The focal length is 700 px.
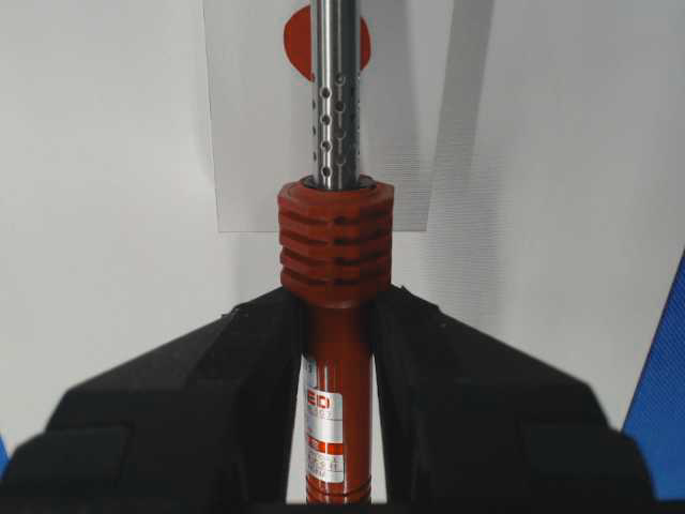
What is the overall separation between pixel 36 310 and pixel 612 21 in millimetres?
182

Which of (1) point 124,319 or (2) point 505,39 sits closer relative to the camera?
(2) point 505,39

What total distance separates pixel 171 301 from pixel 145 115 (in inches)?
2.43

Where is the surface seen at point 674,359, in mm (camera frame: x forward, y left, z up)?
(247, -120, -33)

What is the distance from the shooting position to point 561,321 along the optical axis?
0.232m

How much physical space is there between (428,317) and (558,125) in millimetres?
95

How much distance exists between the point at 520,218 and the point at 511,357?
11.5cm

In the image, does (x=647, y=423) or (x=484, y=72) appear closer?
(x=484, y=72)

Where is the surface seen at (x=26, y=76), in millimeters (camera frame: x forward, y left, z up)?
(172, 77, 47)

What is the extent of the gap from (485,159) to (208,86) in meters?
0.080

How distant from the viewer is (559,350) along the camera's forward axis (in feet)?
0.785

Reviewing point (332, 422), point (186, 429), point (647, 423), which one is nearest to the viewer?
point (186, 429)

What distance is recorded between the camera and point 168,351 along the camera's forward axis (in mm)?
101

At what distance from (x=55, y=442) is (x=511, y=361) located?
0.059 meters

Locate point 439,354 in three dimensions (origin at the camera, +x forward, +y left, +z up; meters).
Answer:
(0.099, -0.014, -0.013)

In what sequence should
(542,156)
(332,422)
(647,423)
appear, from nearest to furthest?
1. (332,422)
2. (542,156)
3. (647,423)

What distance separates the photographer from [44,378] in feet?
0.758

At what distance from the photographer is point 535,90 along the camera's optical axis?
183 millimetres

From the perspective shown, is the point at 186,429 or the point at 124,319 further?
the point at 124,319

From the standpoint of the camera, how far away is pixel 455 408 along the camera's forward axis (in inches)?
3.20

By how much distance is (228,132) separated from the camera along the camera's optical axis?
6.46 inches

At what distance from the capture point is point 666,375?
0.252 metres

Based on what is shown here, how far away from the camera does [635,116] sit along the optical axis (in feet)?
0.620
